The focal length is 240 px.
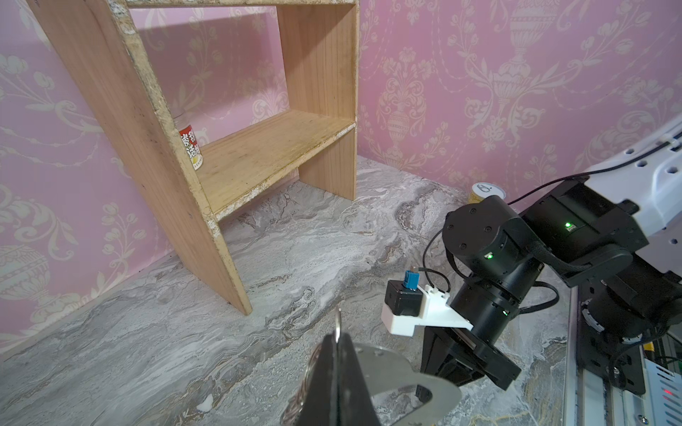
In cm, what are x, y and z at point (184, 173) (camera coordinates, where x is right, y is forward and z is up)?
(-16.9, 26.5, 3.7)

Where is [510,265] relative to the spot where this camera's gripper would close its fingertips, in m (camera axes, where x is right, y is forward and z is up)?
(0.173, 0.143, -0.002)

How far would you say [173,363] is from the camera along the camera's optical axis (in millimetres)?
380

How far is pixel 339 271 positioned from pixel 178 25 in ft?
1.76

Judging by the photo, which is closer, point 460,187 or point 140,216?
point 140,216

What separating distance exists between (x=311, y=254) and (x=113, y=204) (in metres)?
0.40

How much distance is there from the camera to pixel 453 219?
0.27 metres

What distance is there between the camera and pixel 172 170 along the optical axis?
27.7 centimetres

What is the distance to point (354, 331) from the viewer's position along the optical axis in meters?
0.41

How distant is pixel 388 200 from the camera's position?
688 mm

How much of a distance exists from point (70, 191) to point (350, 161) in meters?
0.54

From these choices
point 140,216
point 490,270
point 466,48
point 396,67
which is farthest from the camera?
point 396,67

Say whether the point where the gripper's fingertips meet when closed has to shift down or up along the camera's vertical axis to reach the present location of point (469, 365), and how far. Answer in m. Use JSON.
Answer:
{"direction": "down", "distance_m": 0.112}

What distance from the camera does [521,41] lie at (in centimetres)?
54.0

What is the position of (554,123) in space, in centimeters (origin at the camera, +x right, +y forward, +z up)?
(51.6, 56.9, 19.0)

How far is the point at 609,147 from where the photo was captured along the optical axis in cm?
53.1

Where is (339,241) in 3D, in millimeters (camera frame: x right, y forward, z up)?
(2, 568, -73)

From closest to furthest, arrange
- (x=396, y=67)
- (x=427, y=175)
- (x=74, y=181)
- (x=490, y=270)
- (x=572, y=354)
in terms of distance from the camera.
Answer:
(x=490, y=270)
(x=572, y=354)
(x=74, y=181)
(x=396, y=67)
(x=427, y=175)

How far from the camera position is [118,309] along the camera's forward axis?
0.45 m

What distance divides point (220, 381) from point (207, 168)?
31.3 cm

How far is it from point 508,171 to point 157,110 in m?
0.79

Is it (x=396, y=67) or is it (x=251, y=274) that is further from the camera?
(x=396, y=67)

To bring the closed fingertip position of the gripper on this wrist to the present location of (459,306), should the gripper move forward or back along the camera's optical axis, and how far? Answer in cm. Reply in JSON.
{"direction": "forward", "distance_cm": 17.6}

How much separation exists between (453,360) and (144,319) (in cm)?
51.3

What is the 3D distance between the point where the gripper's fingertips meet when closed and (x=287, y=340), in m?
0.35

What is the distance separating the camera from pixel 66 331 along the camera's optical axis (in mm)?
424

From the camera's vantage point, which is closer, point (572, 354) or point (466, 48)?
point (572, 354)
